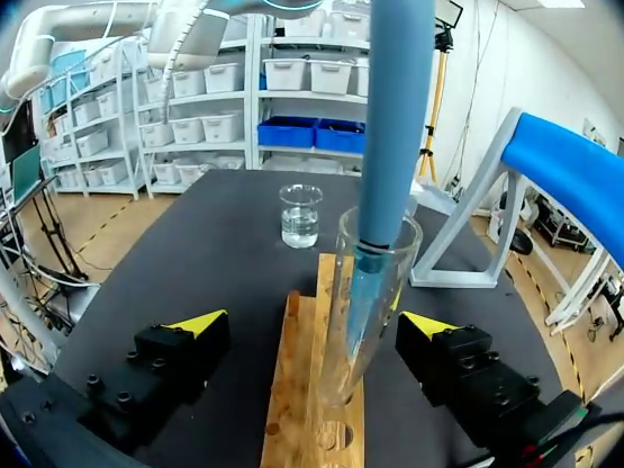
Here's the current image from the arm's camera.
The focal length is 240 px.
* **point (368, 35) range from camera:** 1.20 meters
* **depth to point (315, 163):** 2.01 meters
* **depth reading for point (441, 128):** 1.94 meters
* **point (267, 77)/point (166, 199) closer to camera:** point (267, 77)
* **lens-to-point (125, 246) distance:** 1.43 meters
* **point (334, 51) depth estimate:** 1.54 meters
